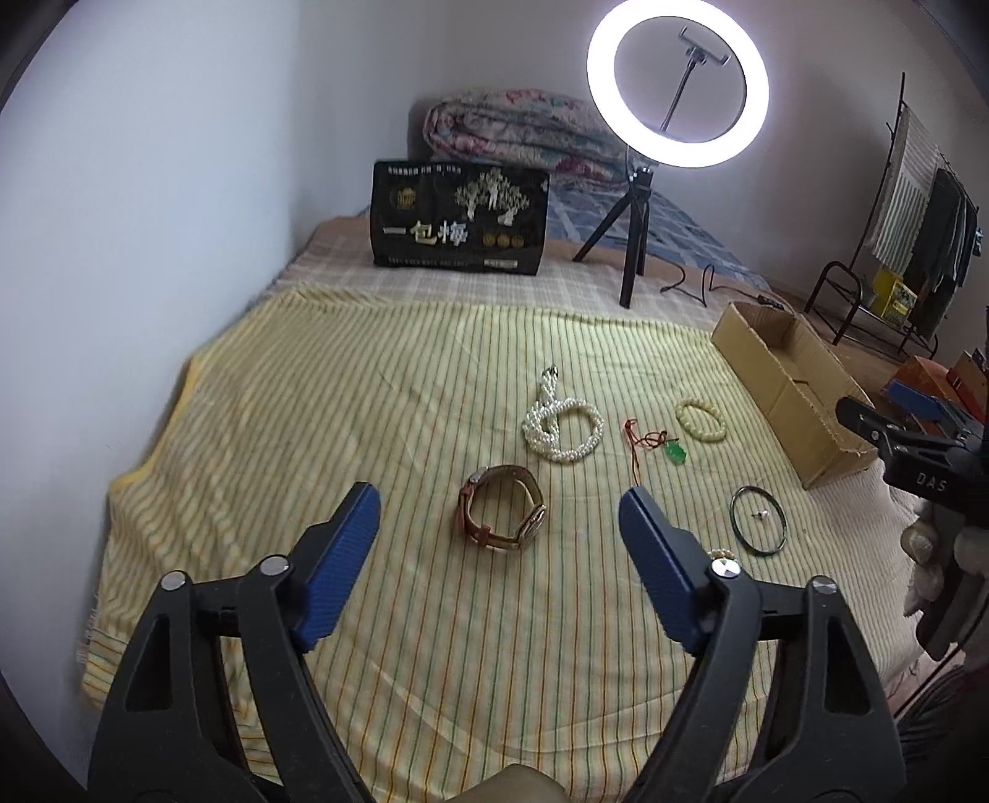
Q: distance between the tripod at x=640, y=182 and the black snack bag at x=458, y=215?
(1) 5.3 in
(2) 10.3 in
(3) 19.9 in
2
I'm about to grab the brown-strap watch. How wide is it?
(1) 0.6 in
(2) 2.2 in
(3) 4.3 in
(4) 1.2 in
2
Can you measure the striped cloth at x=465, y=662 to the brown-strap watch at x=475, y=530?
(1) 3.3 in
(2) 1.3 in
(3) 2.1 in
1
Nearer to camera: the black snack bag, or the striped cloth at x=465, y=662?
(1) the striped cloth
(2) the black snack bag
1
